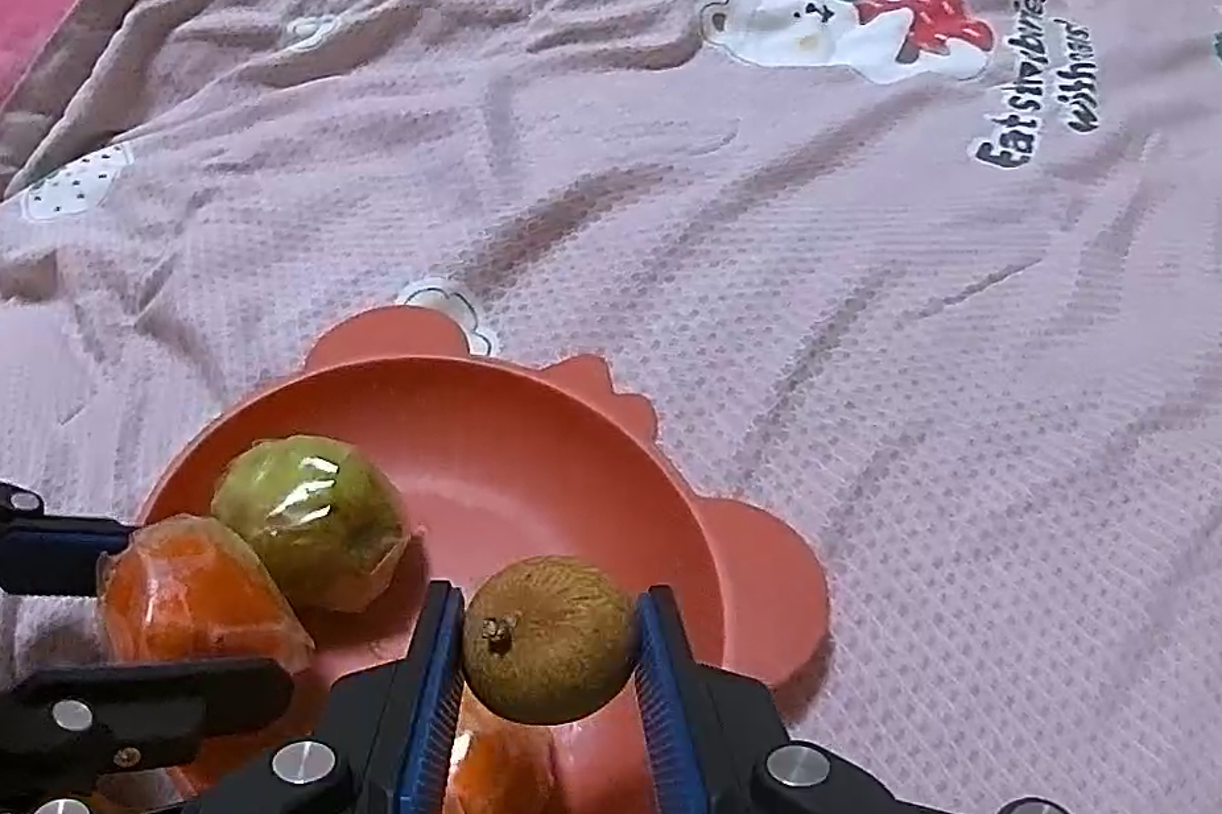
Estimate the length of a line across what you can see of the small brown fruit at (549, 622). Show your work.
True size ≈ 2.4 cm
Endpoints: (549, 557), (549, 724)
Apparent size = 724 − 557 = 167 px
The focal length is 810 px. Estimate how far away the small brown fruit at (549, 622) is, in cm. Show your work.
Distance = focal length × true size ÷ apparent size = 810 × 2.4 ÷ 167 = 11.6 cm
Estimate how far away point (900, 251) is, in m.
0.244
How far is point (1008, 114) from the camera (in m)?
0.301
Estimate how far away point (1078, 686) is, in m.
0.145
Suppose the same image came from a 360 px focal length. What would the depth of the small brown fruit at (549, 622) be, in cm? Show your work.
Distance = focal length × true size ÷ apparent size = 360 × 2.4 ÷ 167 = 5.2 cm
